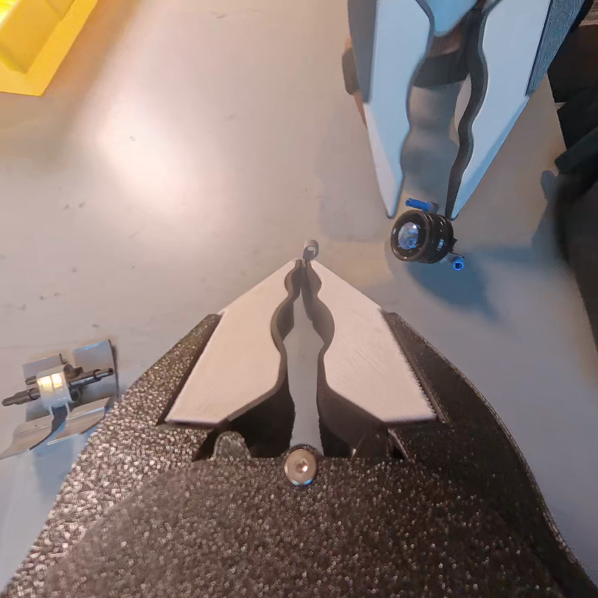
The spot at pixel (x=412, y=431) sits 6.3 cm from the camera.
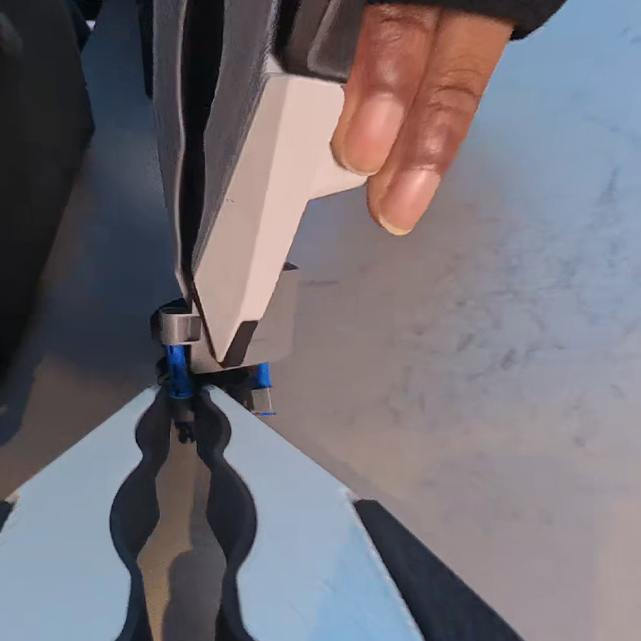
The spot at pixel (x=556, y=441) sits 17.7 cm from the camera.
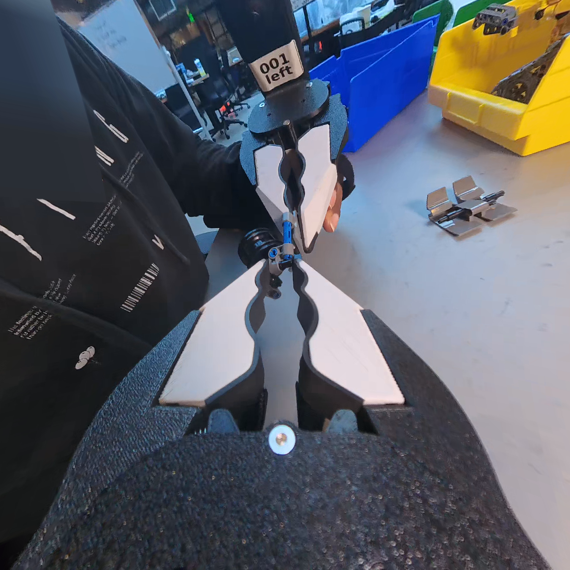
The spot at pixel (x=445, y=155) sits 31.8 cm from the camera.
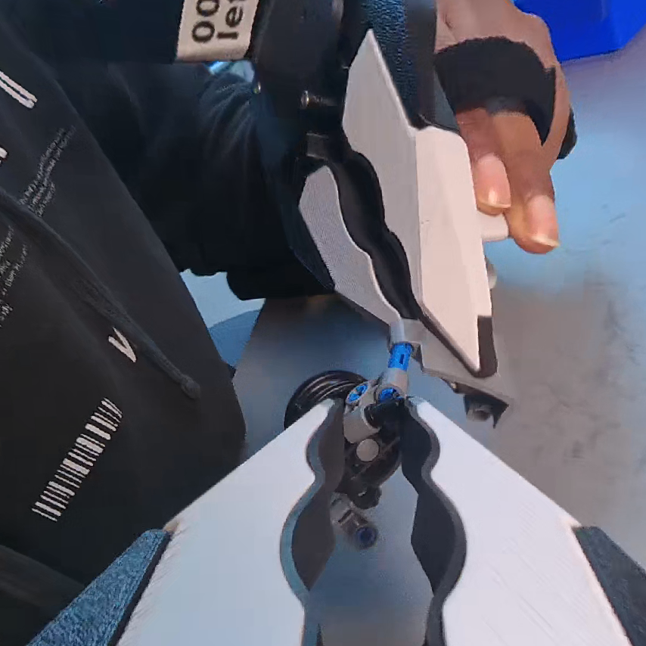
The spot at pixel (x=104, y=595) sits 7.9 cm from the camera.
